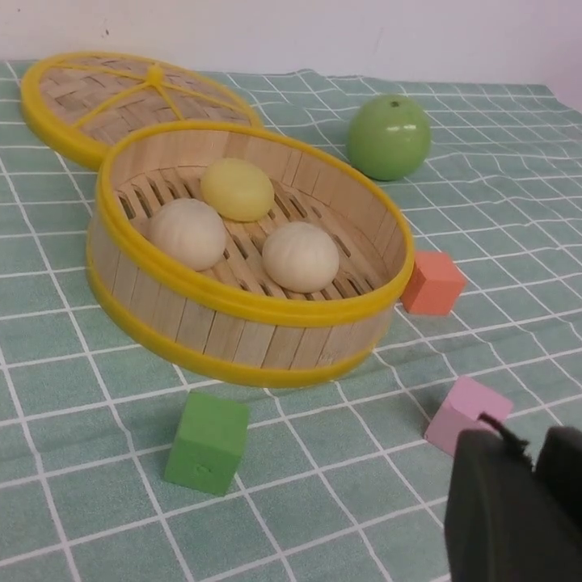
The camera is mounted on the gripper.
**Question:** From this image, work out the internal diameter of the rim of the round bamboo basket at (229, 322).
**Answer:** 207 mm

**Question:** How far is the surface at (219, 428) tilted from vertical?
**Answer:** 88°

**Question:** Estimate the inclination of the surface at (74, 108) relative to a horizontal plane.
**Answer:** 12°

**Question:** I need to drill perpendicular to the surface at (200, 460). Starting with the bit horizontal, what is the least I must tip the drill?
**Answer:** 2°

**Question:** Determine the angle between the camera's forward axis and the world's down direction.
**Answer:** 55°

